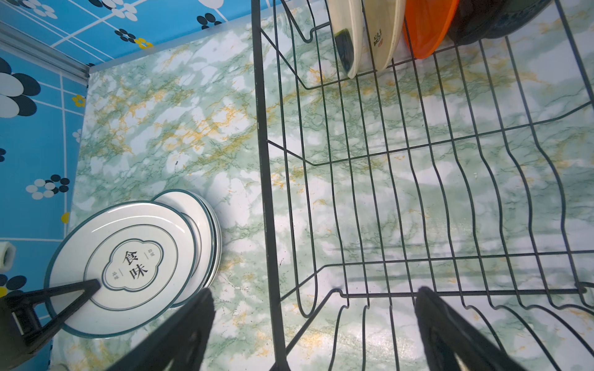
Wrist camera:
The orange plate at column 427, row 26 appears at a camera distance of 24.5 centimeters.
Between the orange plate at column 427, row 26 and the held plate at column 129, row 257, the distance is 54.2 centimeters.
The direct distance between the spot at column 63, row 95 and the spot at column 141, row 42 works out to 22.7 centimeters.
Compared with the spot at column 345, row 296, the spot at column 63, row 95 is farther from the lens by 21.5 centimeters.
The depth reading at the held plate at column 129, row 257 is 35.0 centimeters.
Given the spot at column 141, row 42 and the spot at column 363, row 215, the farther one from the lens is the spot at column 141, row 42.
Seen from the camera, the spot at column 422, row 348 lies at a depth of 25.8 centimeters.
